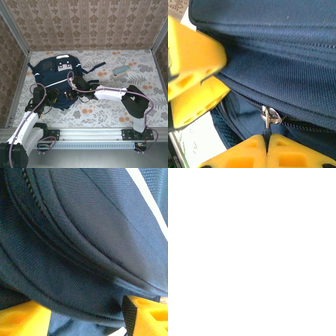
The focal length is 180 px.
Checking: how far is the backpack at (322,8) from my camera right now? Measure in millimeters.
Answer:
Approx. 71 millimeters
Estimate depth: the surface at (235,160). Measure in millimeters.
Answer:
Approx. 73 millimeters
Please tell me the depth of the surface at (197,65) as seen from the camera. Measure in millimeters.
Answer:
Approx. 98 millimeters
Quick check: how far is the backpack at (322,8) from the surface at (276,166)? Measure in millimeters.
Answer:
Approx. 64 millimeters
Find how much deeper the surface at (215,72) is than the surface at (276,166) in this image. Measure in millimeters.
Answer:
Approx. 52 millimeters
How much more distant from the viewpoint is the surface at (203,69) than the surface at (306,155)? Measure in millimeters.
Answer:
Approx. 32 millimeters
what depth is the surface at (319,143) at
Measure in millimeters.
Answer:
Approx. 97 millimeters
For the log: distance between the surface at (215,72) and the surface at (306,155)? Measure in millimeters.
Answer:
Approx. 73 millimeters
